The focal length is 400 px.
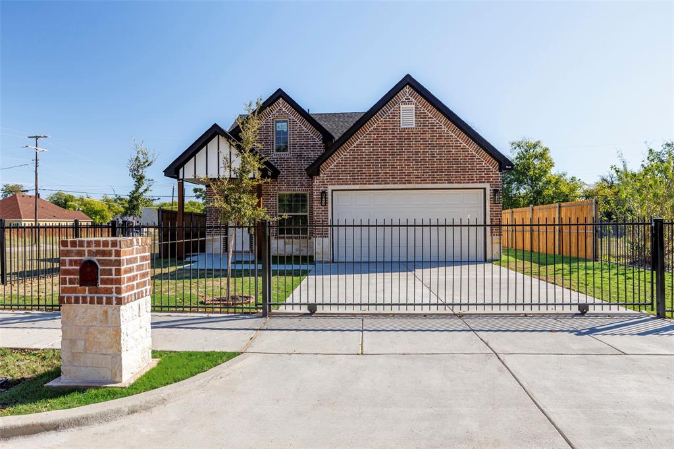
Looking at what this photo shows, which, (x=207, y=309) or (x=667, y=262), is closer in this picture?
(x=207, y=309)

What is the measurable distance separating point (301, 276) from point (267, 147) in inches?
311

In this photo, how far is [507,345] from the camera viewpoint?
214 inches

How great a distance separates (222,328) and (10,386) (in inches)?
104

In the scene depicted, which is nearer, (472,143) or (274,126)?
(472,143)

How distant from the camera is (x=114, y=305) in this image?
423cm

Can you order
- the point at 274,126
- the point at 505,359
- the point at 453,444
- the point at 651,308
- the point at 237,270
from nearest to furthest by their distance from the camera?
the point at 453,444
the point at 505,359
the point at 651,308
the point at 237,270
the point at 274,126

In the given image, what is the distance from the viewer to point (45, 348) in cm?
534

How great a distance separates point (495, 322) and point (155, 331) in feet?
17.8

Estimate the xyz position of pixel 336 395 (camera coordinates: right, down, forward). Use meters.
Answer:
(0.00, 1.72, 4.04)

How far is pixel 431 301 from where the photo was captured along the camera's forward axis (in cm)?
805

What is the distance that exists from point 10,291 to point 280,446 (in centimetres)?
894

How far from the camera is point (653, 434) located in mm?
3301

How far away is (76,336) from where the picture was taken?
4.29 metres

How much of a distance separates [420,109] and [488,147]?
9.06 feet

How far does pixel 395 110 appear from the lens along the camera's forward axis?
14547mm

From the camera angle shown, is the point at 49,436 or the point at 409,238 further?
the point at 409,238

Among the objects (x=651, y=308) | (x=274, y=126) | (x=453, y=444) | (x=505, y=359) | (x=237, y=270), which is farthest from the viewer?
(x=274, y=126)

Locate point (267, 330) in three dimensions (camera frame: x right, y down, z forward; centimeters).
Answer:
(-107, 165, 621)

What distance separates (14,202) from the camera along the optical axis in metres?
46.3

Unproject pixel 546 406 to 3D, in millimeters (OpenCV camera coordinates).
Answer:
(1972, 1712, 3771)

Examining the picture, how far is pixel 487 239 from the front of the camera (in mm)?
14547

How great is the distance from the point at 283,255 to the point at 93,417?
515 inches
